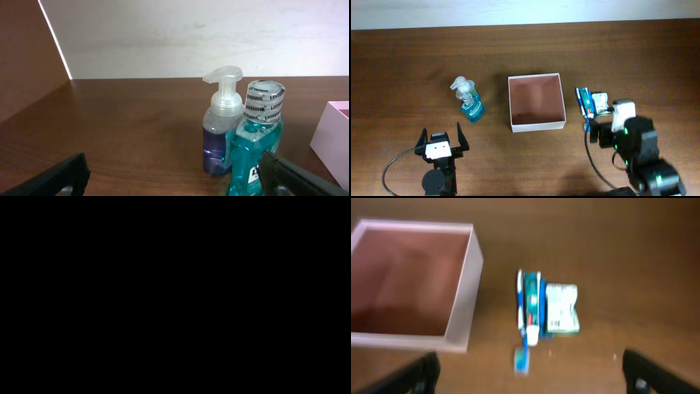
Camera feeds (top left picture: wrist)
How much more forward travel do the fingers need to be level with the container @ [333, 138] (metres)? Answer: 0.139
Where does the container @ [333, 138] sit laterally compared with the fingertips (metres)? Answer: 0.237 right
